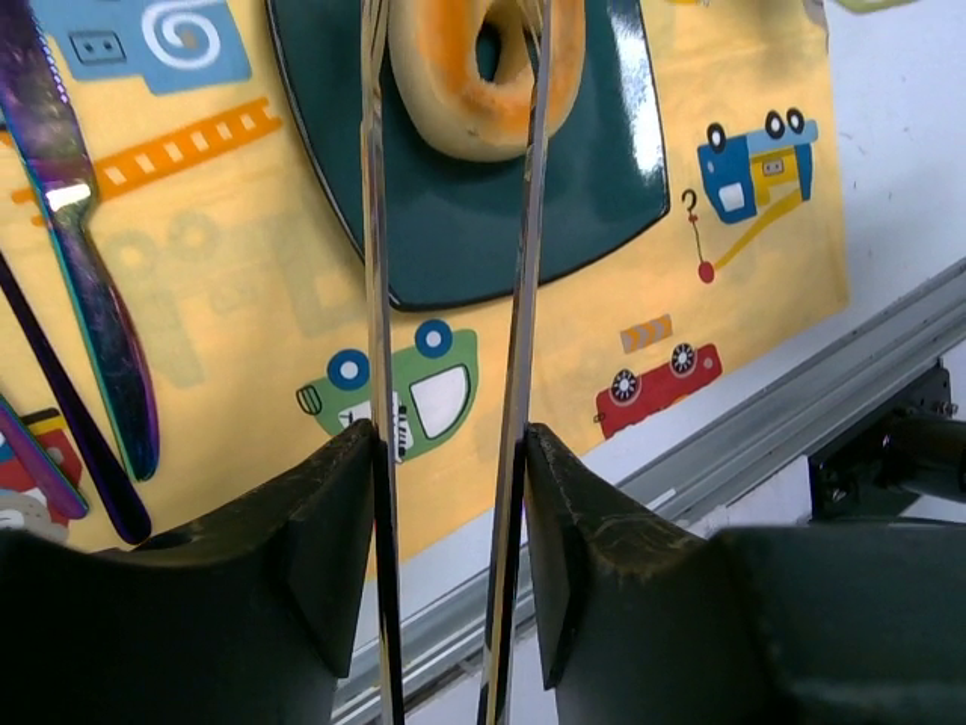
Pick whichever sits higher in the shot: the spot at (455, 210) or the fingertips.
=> the spot at (455, 210)
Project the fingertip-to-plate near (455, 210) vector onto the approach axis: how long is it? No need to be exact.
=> 13 centimetres
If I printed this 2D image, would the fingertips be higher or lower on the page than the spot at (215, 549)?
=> higher
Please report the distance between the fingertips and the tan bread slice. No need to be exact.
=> 14 centimetres
